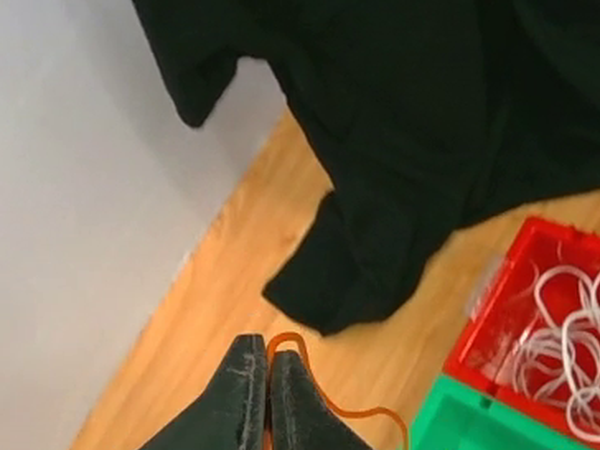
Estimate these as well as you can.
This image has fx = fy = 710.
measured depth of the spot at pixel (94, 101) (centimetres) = 54.6
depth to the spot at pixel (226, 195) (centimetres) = 69.0
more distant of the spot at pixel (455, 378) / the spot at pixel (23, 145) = spot at pixel (23, 145)
